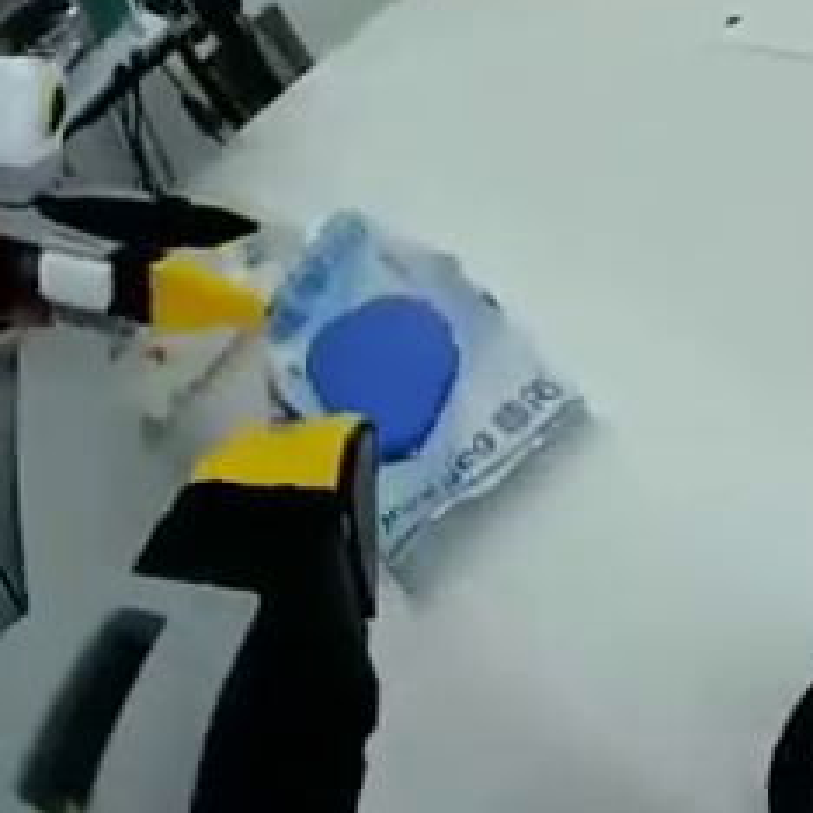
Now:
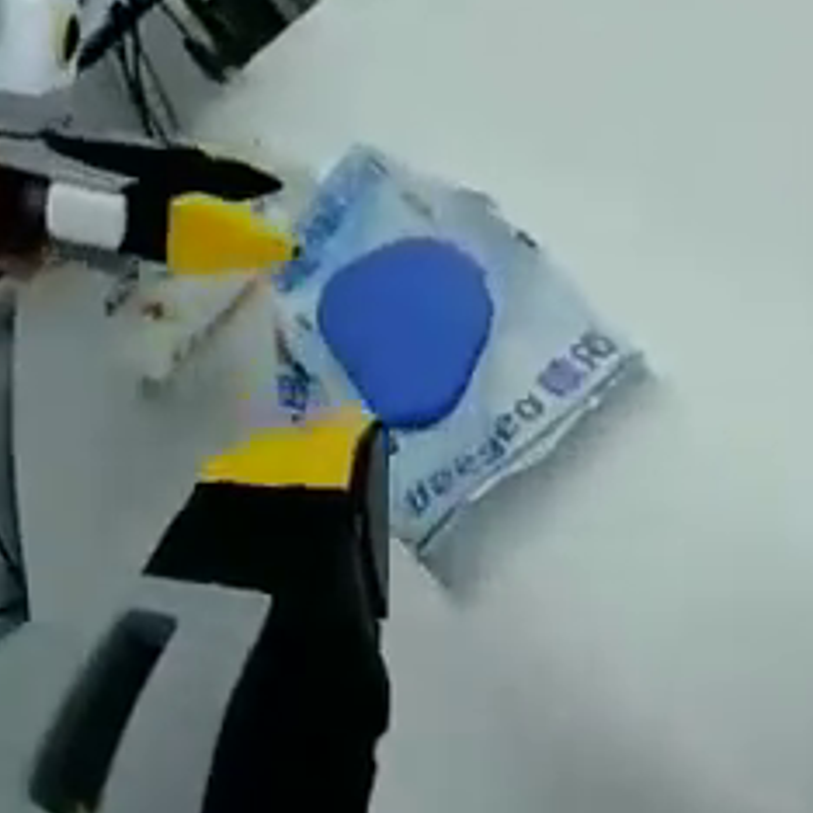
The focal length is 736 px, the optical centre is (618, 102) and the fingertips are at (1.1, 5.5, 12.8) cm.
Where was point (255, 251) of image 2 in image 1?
[237, 311]
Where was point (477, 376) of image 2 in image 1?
[443, 418]
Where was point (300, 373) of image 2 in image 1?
[290, 414]
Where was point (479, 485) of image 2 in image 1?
[438, 507]
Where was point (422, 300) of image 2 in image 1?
[397, 350]
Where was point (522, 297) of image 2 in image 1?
[484, 349]
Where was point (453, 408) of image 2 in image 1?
[422, 443]
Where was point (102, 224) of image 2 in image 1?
[90, 288]
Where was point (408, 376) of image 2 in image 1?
[384, 416]
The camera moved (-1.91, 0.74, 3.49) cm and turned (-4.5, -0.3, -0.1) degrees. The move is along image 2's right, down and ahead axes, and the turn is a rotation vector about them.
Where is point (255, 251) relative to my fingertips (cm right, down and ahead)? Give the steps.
Match in image 1: (237, 311)
Lens distortion: too large to triangulate
Estimated depth ≈ 23.2 cm
Right of the camera ≈ -12.8 cm
Down from the camera ≈ 5.3 cm
Offset = (right, down, depth) - fingertips = (-12.8, 5.3, 23.2) - (1.1, 5.5, 12.8) = (-13.9, -0.2, 10.4) cm
Is that point where the fingertips would close? no
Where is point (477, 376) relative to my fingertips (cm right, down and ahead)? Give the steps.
Match in image 1: (443, 418)
Lens distortion: too large to triangulate
Estimated depth ≈ 25.0 cm
Right of the camera ≈ -5.1 cm
Down from the camera ≈ 10.0 cm
Offset = (right, down, depth) - fingertips = (-5.1, 10.0, 25.0) - (1.1, 5.5, 12.8) = (-6.2, 4.5, 12.2) cm
Is that point where the fingertips would close? no
